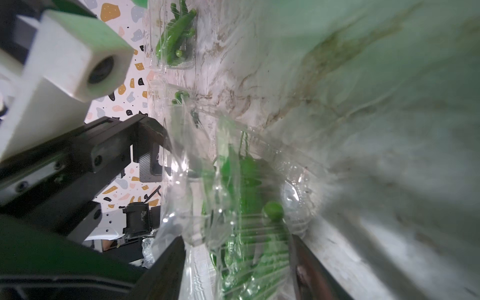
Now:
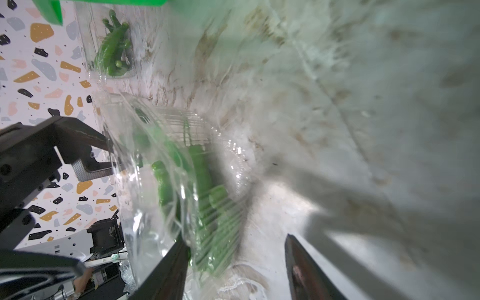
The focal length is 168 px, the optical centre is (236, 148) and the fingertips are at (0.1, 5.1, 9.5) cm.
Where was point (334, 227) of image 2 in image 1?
out of view
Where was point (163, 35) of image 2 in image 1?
[247, 28]
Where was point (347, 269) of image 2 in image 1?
out of view
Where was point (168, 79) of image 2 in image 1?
[242, 83]
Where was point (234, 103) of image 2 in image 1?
[376, 151]
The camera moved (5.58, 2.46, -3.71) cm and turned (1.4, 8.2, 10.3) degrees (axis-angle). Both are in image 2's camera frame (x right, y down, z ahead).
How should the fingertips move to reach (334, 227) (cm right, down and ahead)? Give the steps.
Same point in image 1: out of view, so can't triangulate
Depth: about 8.4 cm
Right of the camera: about 4.9 cm
Down from the camera: about 3.7 cm
Offset = (right, down, depth) - fingertips = (4.9, 3.7, 8.4) - (0.1, 5.1, 9.5) = (4.8, -1.4, -1.1) cm
Between the fingers? maybe
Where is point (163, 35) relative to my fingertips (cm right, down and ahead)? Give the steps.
Same point in image 1: (247, 28)
Lens distortion: small
Corrected for the turn = (247, 28) rotated by (-1.4, -8.2, -10.3) degrees = (202, 35)
Disparity in x = 202 - 163 = 39 px
Pixels from centre = 202 - 236 = -34 px
Depth = (focal length * move right - pixels from centre * move ahead) / disparity = (168 * 5.58 - (-34) * (-3.71)) / 39 = (937.44 - 126.14) / 39 = 811.3 / 39 = 20.8 cm
Right of the camera: about -9.0 cm
Down from the camera: about -13.1 cm
Offset = (right, down, depth) - fingertips = (-9.0, -13.1, 20.8) - (0.1, 5.1, 9.5) = (-9.1, -18.2, 11.3) cm
Between the fingers? no
